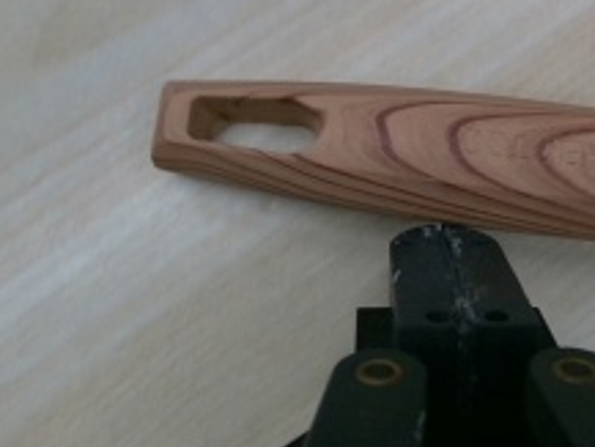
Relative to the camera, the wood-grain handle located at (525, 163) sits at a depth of 107 millimeters.
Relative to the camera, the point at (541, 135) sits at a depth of 107 millimeters.
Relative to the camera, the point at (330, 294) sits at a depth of 116 millimeters.
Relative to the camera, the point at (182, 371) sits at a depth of 120 millimeters.
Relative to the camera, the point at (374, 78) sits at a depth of 118 millimeters.
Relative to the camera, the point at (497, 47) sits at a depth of 116 millimeters.
